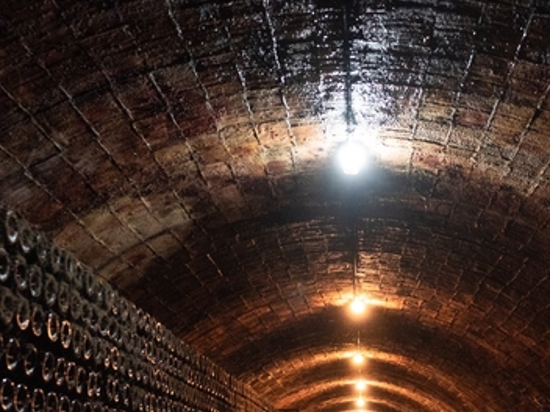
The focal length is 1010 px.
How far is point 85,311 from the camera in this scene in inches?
227

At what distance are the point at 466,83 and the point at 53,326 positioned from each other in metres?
3.26

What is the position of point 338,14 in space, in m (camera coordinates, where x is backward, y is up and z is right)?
(-6.04, 1.14, 0.38)

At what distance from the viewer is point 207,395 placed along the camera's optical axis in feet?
32.0

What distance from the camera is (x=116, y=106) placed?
271 inches

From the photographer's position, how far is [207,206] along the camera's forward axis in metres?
9.37

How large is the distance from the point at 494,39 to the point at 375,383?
18.6m

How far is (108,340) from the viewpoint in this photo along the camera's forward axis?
621 centimetres

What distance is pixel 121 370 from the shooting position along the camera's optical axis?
6508mm

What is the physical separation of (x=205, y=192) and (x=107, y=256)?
4.03ft

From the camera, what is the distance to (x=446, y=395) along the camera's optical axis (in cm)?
2079

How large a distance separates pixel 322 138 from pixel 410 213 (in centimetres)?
225

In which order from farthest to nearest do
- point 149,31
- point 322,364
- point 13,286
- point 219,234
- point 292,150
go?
point 322,364
point 219,234
point 292,150
point 149,31
point 13,286

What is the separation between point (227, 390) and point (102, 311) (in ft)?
16.9

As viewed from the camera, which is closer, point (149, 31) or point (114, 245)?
point (149, 31)

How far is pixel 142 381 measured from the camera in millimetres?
7117

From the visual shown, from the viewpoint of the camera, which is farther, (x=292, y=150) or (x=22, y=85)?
(x=292, y=150)

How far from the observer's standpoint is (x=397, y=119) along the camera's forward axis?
7692mm

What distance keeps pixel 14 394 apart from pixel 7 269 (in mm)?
586

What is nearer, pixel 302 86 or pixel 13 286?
pixel 13 286

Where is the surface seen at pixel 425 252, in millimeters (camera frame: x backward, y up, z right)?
(-11323, -518, 1694)

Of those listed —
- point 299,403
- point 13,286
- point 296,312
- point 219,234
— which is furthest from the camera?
point 299,403

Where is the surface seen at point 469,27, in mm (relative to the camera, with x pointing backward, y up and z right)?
(-6027, 1070, 1163)
